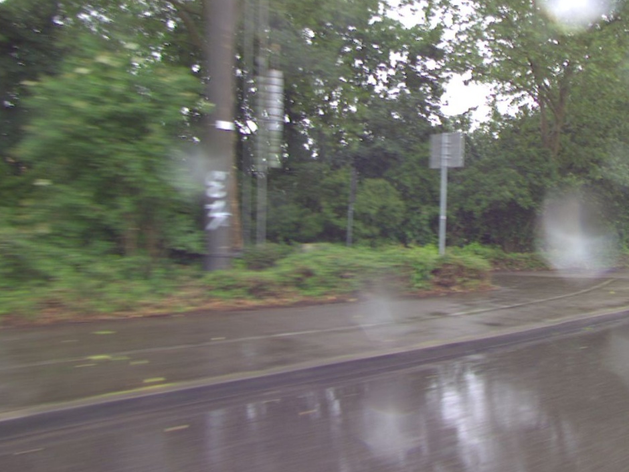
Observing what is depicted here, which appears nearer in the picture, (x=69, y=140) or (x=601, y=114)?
(x=69, y=140)

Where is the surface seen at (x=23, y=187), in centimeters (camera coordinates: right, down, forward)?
(-668, -108, 1600)

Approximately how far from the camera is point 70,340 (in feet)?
27.6

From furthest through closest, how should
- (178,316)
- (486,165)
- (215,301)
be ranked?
(486,165) > (215,301) > (178,316)

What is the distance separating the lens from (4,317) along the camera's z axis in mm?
8615

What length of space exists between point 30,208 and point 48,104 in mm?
1713

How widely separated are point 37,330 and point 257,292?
11.2 feet

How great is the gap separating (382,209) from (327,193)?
3309mm

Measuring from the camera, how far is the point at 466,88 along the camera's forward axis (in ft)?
81.9

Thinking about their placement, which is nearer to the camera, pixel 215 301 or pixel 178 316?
pixel 178 316

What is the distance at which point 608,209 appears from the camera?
2786 centimetres

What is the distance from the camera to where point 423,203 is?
22.3m

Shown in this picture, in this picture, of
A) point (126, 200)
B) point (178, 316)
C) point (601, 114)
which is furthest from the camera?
point (601, 114)

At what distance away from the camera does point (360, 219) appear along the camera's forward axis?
1967 centimetres

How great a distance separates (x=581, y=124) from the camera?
2958 cm

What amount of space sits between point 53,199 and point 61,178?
42.6 inches

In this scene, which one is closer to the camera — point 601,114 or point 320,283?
point 320,283

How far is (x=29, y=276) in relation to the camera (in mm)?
9688

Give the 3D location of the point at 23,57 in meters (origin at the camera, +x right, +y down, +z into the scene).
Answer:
(-8.34, -4.97, 19.91)

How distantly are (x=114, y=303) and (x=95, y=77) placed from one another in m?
3.46

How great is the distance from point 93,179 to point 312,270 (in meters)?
3.77

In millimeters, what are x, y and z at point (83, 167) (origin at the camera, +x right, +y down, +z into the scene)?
(-3508, -1021, 10533)

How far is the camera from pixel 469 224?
76.6ft
